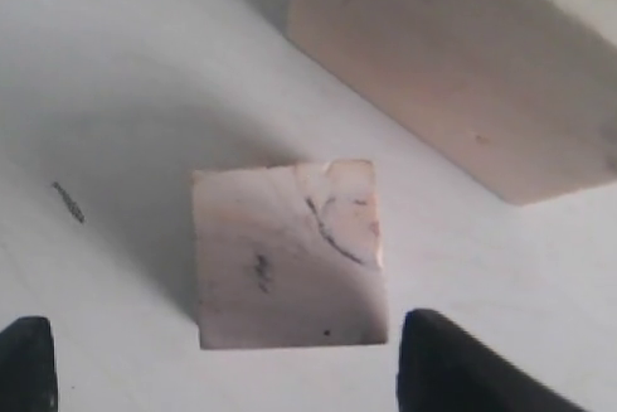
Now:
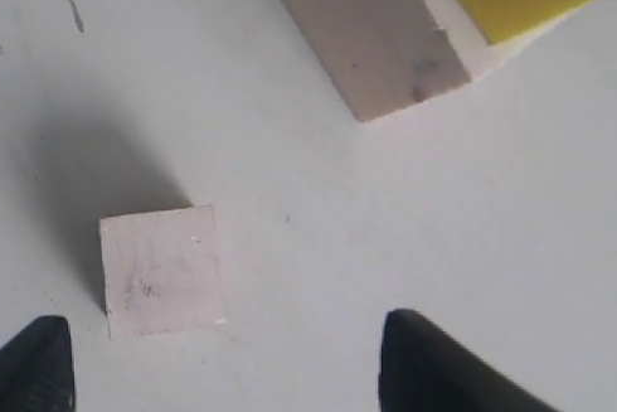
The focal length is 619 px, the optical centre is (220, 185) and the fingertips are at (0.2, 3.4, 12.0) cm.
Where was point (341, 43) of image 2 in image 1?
[450, 114]
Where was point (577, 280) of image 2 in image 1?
out of view
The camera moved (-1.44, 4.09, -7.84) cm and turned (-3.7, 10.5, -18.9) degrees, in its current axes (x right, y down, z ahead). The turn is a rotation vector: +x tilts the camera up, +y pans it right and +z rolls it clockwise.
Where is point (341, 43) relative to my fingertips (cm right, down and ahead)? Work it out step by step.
Same point in image 1: (450, 114)
Lens distortion: small
With the camera's turn undone = (450, 114) rotated by (3.7, -10.5, 18.9) degrees = (347, 136)
Shift in y = 136 - 43 = 93 px
Pixels from centre = 136 - 185 = -49 px
Depth = (focal length · move down - pixels from centre · move ahead) / shift = (619 · 4.09 - (-49) · (-7.84)) / 93 = (2531.71 - 384.16) / 93 = 2147.55 / 93 = 23.1 cm
Right of the camera = (x - centre x) · depth / focal length = (341 - 220) · 23.1 / 619 = 4.5 cm
Down from the camera = (y - centre y) · depth / focal length = (43 - 185) · 23.1 / 619 = -5.3 cm
Offset = (right, down, depth) - fingertips = (4.5, -5.3, 23.1) - (0.2, 3.4, 12.0) = (4.3, -8.7, 11.1) cm
Between the fingers? no
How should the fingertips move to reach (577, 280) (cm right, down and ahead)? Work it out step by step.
Same point in image 1: out of view, so can't triangulate
Depth by eye ≈ 27.6 cm
Right of the camera ≈ 15.7 cm
Down from the camera ≈ 4.2 cm
Offset = (right, down, depth) - fingertips = (15.7, 4.2, 27.6) - (0.2, 3.4, 12.0) = (15.5, 0.8, 15.6) cm
Between the fingers? no
